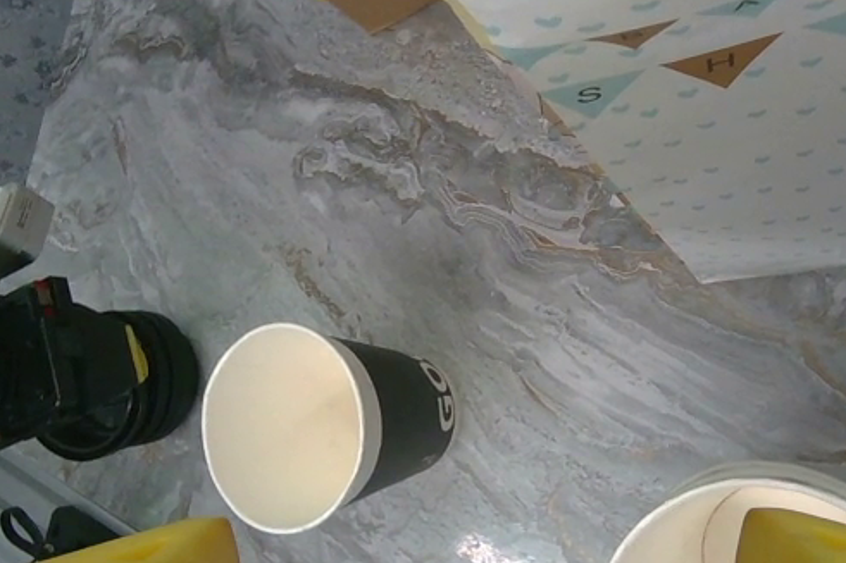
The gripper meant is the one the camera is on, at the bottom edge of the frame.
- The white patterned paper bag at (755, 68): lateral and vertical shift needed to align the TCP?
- Relative to where the gripper currently aims, the white patterned paper bag at (755, 68) lies 4.5 cm right and 5.8 cm up.
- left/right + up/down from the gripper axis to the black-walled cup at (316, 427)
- To line the gripper up with the black-walled cup at (316, 427) in its own frame, it should move 8.7 cm left and 14.3 cm down.
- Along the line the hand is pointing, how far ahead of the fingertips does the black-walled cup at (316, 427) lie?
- Measured along the approach axis, the fingertips are short of the black-walled cup at (316, 427) by 21.9 cm.
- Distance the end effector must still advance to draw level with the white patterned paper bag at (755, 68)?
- The approach depth from the fingertips to the white patterned paper bag at (755, 68) is about 4.7 cm.
